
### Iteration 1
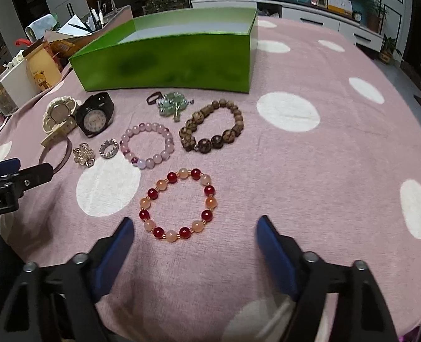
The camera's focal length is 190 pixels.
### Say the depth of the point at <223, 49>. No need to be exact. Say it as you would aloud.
One hundred sixty-seven millimetres


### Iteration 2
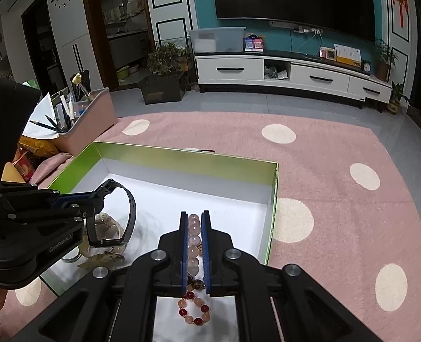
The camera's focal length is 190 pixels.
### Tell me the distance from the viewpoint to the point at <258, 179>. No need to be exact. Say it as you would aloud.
Two hundred seventeen millimetres

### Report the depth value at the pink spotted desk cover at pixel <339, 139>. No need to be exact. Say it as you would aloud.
Three hundred thirty-nine millimetres

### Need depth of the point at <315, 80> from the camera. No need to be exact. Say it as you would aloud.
One thousand three hundred eighty-eight millimetres

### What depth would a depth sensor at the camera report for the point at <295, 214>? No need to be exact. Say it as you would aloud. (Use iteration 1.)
One hundred twenty-eight millimetres

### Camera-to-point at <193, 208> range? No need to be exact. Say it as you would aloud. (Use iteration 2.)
Two hundred forty-nine millimetres

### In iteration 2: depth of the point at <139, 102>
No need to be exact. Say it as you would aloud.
One thousand seven hundred twenty-three millimetres

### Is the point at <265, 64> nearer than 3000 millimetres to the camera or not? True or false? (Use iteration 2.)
True

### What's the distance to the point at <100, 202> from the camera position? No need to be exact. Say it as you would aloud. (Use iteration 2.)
One hundred seventy-three millimetres

